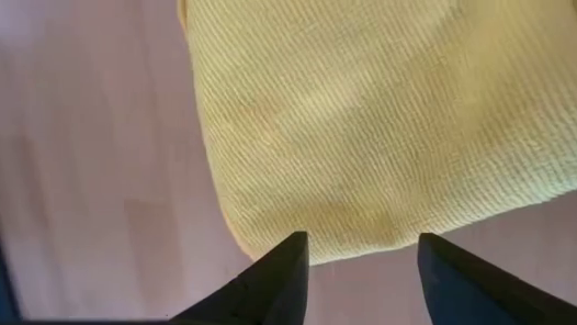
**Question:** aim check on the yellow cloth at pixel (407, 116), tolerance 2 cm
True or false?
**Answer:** False.

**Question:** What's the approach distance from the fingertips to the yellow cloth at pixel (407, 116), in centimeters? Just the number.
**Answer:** 3.6

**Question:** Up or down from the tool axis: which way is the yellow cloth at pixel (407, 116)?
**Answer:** up

